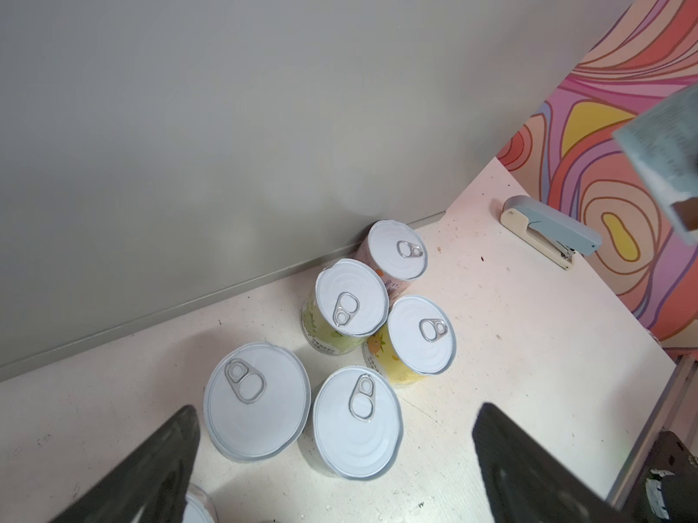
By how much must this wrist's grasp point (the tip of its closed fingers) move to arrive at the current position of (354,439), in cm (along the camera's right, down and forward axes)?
(0.8, 7.5, 12.6)

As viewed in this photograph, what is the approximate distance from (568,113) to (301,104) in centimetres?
65.1

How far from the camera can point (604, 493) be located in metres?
0.34

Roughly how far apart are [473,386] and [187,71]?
1.244 feet

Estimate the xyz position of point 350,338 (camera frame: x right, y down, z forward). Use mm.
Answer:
(1, 64, 263)

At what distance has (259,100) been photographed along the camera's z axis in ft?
0.46

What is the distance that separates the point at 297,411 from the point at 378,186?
0.19 meters

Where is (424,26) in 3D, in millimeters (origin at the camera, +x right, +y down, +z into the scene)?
(40, -118, 157)

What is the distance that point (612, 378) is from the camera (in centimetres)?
44.1

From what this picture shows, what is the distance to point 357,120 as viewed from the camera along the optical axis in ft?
0.62

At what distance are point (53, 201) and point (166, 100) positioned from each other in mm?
69

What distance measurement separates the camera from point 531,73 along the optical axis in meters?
0.26

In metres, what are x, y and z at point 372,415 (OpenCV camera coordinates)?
(0.018, 0.112, 0.232)

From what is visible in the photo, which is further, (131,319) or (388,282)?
(388,282)

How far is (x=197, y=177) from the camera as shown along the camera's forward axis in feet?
0.52

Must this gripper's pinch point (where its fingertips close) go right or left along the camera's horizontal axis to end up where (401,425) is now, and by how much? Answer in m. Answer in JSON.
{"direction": "right", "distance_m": 0.046}

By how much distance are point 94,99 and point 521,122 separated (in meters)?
0.38

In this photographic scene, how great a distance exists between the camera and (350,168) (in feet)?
0.75

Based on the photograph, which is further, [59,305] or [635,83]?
[635,83]

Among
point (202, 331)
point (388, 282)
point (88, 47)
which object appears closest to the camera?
point (88, 47)

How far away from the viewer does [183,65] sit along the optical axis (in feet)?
0.36

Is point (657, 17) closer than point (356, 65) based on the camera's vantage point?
No

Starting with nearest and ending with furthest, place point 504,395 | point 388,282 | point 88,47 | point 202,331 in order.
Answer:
point 88,47, point 202,331, point 388,282, point 504,395

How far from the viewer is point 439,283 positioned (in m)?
0.41

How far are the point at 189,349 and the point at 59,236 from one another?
5.87 inches

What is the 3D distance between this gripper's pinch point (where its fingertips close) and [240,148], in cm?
13.6

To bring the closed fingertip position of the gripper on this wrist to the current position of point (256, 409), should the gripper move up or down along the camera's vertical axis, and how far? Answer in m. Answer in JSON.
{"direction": "down", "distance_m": 0.049}
